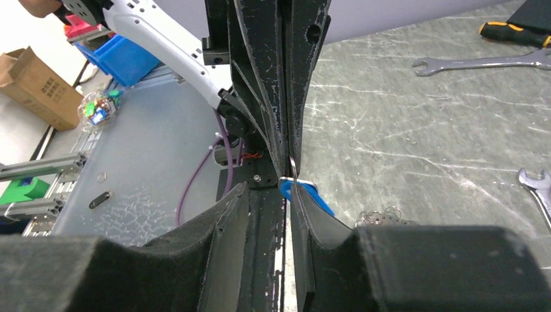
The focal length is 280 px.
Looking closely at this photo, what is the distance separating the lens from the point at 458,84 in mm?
484

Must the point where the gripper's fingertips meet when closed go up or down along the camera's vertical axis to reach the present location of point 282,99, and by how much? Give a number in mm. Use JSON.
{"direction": "up", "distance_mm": 48}

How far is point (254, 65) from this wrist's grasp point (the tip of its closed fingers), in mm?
64

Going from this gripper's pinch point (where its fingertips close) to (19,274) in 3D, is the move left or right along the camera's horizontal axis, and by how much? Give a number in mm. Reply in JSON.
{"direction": "left", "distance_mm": 23}

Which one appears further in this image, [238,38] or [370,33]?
[370,33]

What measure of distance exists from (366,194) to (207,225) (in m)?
0.370

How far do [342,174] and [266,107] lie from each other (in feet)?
1.048

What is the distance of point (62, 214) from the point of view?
59.7cm

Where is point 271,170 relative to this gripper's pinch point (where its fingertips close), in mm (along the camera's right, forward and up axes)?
(-9, 340, -9)

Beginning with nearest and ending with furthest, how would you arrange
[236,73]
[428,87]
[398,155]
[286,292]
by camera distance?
[236,73]
[286,292]
[398,155]
[428,87]

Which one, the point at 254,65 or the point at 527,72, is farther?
the point at 527,72

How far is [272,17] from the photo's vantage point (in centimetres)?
13.3

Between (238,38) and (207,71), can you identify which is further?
(207,71)

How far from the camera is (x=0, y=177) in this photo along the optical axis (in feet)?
2.328

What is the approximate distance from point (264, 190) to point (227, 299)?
1.276ft

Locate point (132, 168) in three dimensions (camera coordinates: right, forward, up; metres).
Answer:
(-0.320, 0.609, -0.030)

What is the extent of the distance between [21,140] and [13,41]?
2.696 ft

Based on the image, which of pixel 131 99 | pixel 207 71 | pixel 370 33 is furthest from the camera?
pixel 131 99

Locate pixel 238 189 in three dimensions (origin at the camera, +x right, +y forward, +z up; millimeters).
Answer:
(-19, 132, -16)

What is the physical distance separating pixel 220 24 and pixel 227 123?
0.274 m

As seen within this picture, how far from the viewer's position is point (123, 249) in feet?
0.128

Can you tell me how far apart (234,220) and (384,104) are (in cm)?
46.5

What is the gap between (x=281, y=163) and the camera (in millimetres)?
160

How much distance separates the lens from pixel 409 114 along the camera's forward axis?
1.575ft

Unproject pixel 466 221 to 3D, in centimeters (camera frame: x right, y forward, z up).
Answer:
(24.1, 36.1, -8.7)

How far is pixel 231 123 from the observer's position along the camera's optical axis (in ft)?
1.424

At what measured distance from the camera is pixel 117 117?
0.738m
